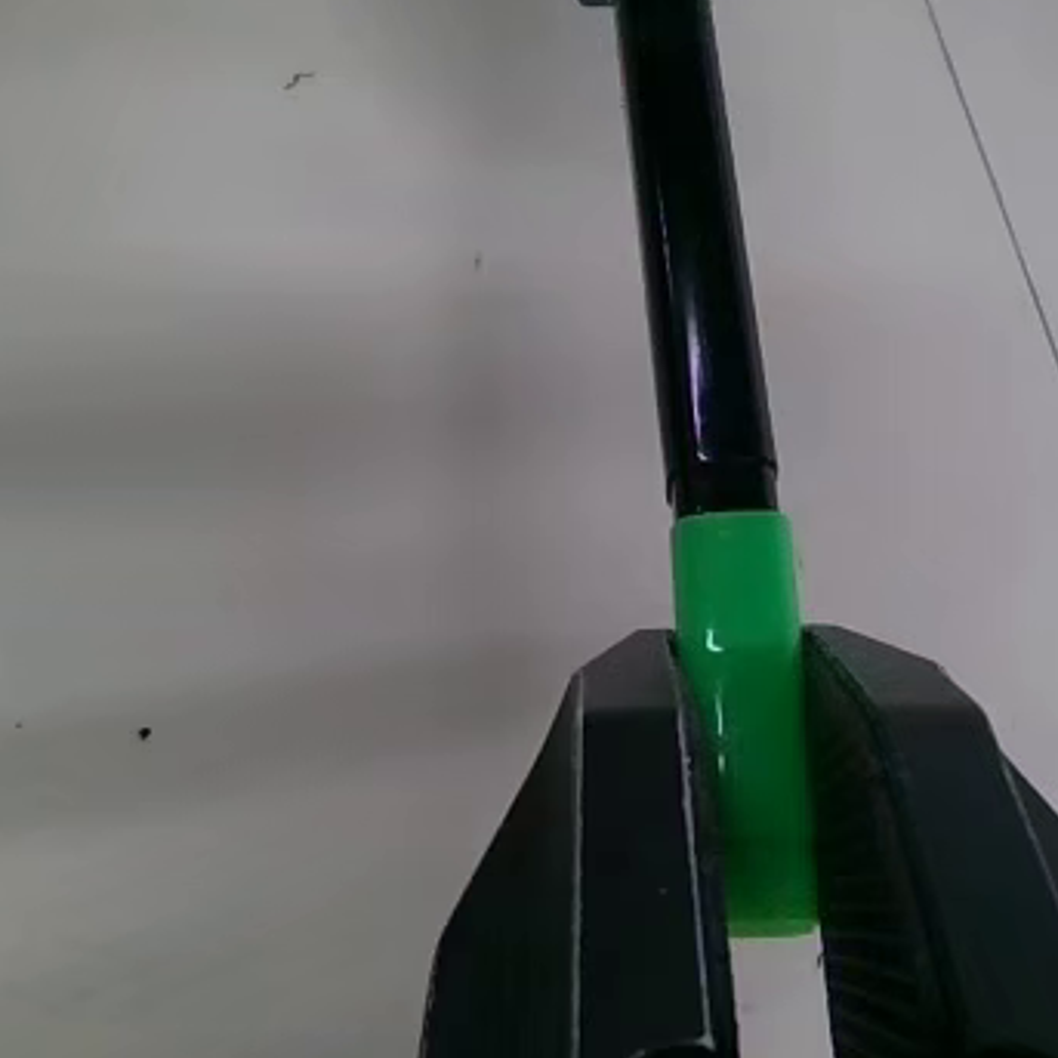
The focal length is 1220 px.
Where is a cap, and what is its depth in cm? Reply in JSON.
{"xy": [741, 735], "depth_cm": 9.4}
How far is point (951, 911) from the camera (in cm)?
6.4
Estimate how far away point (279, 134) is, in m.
0.205
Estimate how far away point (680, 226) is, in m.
0.113
